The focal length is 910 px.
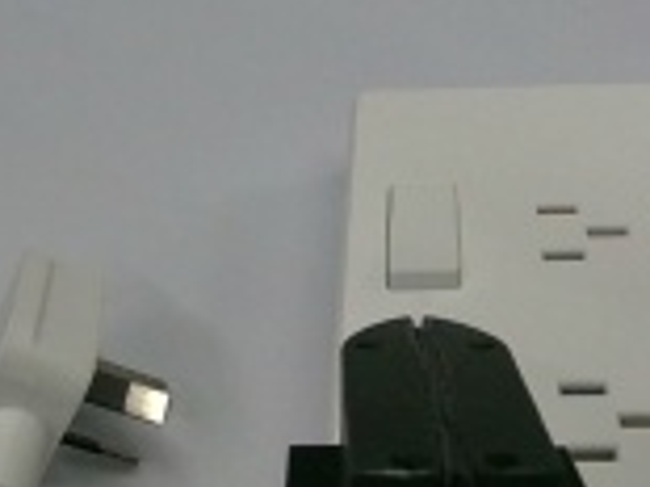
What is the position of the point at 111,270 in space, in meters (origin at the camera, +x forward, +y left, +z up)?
(0.217, 0.050, -0.007)

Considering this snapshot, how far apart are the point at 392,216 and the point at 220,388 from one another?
0.05m

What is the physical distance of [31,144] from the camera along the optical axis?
254 mm

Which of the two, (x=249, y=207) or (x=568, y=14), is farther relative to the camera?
(x=568, y=14)

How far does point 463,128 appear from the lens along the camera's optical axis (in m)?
0.20

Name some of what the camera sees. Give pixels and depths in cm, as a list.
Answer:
- white plug (23, 354): 15.1 cm
- white power strip (626, 312): 16.1 cm

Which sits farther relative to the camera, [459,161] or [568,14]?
[568,14]

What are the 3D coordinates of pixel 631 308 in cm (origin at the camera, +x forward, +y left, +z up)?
(16.2, -5.5, -1.2)

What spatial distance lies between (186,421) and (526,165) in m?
0.09

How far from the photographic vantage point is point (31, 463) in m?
0.15

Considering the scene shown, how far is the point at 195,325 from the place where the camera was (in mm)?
202

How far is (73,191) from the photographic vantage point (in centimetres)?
23.9

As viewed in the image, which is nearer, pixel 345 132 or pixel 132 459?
pixel 132 459

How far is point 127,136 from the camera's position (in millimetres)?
253

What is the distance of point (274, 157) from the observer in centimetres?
24.1

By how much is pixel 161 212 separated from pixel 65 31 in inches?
3.80

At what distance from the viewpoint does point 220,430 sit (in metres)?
0.18

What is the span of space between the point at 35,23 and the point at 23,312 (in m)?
0.17
